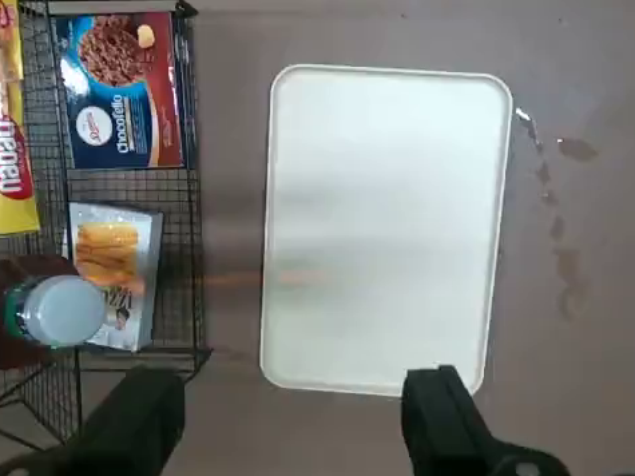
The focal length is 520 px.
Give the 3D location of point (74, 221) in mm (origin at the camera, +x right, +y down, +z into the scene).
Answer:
(-267, -19, 571)

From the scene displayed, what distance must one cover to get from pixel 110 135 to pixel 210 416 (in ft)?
1.184

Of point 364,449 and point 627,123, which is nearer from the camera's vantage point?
point 627,123

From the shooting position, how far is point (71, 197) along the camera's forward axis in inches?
24.23

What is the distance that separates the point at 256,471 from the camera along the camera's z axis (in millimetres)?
667

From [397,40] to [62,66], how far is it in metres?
0.357

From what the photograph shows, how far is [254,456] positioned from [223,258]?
25.7cm

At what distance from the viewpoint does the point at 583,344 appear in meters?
0.612

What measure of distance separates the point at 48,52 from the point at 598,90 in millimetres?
614

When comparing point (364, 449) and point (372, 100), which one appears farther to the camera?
point (364, 449)

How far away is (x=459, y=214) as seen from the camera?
591 millimetres

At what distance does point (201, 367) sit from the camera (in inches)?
24.20

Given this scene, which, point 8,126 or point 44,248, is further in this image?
point 44,248

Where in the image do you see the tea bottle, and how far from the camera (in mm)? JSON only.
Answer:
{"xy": [2, 312], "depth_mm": 317}

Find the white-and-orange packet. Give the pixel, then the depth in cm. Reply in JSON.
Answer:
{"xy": [115, 272], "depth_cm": 57.7}

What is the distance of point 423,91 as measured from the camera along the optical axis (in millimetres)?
568

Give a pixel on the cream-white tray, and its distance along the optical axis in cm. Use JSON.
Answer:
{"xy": [383, 223], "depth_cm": 59.8}

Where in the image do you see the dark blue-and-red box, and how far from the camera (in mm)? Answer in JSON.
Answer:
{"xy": [124, 90], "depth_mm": 528}

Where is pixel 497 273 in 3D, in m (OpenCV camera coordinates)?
(0.212, 0.041, 0.603)

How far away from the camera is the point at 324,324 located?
2.051 ft

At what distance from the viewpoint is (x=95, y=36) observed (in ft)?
1.702
